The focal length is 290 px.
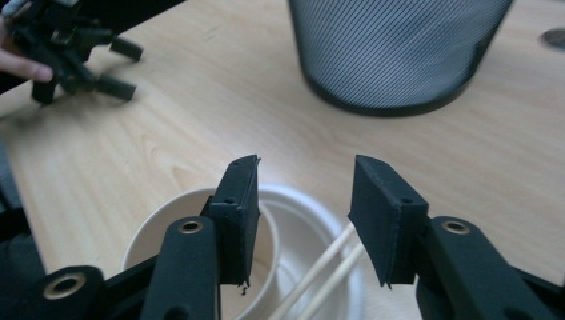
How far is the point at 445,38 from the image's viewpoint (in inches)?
8.57

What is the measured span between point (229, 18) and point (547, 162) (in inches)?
17.34

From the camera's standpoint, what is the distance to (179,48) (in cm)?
42.5

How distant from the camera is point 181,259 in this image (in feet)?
0.194

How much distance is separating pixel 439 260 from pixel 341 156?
7.80 inches

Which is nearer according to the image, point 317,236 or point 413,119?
point 317,236

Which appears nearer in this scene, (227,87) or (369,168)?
(369,168)

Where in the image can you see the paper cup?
(268,250)

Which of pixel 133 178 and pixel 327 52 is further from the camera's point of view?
pixel 133 178

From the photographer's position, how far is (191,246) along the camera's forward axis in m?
0.063

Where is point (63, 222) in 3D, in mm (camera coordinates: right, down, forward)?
(-198, 56, 261)

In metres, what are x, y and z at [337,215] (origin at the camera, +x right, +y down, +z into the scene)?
(0.044, 0.042, 0.223)

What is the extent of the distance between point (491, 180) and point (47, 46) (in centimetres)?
45.5

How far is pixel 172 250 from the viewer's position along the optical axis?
0.202ft

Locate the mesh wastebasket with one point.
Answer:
(400, 54)

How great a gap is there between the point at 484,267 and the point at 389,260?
0.078 feet

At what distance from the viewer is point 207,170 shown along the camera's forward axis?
0.271 meters

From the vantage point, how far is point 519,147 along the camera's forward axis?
235mm

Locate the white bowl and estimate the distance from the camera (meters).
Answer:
(313, 234), 0.193 meters

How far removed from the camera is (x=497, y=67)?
0.298 meters
